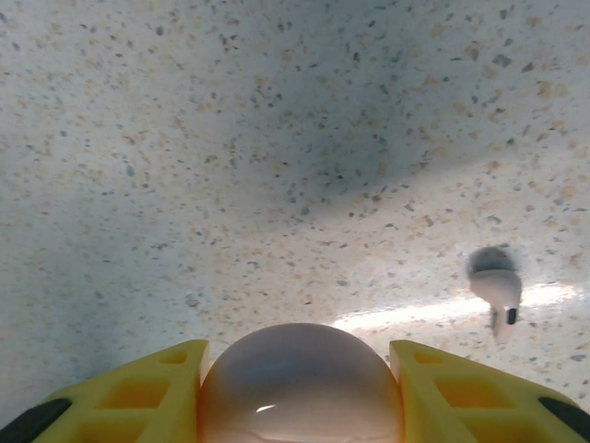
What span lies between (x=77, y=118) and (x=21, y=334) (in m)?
0.177

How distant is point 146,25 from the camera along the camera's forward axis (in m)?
0.139

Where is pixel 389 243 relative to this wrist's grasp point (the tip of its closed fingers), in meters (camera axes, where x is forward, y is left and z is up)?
(0.049, -0.035, 0.028)

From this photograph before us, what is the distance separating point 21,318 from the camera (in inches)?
9.55

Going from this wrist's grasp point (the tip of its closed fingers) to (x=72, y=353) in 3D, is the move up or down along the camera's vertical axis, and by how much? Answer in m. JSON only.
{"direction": "down", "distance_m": 0.052}

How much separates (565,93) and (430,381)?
0.318ft

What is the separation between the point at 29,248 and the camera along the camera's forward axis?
0.695 ft

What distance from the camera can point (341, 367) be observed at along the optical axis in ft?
0.259

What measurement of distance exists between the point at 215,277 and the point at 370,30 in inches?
4.89

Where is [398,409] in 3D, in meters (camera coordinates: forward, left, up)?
(0.079, -0.023, -0.040)

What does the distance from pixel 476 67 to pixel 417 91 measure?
0.061 ft

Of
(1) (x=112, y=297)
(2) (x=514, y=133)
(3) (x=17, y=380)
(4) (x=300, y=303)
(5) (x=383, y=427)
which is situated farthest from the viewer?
(3) (x=17, y=380)

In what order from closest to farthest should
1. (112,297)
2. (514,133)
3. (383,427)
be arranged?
(383,427) < (514,133) < (112,297)

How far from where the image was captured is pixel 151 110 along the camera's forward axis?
0.500ft

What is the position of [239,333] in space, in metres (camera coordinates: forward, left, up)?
(0.185, 0.029, -0.056)

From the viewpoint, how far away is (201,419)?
81 mm

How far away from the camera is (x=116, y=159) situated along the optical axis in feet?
0.550

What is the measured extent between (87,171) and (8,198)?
66 millimetres

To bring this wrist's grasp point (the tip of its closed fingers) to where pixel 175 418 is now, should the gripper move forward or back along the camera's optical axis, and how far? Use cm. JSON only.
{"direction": "back", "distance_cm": 2.9}

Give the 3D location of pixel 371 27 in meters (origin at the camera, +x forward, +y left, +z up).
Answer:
(0.117, -0.024, 0.064)

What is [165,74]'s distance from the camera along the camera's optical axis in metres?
0.144

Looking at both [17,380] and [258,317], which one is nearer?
[258,317]

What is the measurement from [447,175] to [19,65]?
19.3 centimetres

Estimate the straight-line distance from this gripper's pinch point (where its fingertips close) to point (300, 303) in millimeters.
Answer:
73

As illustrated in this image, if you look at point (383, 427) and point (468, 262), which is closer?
point (383, 427)

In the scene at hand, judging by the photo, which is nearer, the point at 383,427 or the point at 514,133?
the point at 383,427

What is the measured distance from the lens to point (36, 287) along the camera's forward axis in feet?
0.735
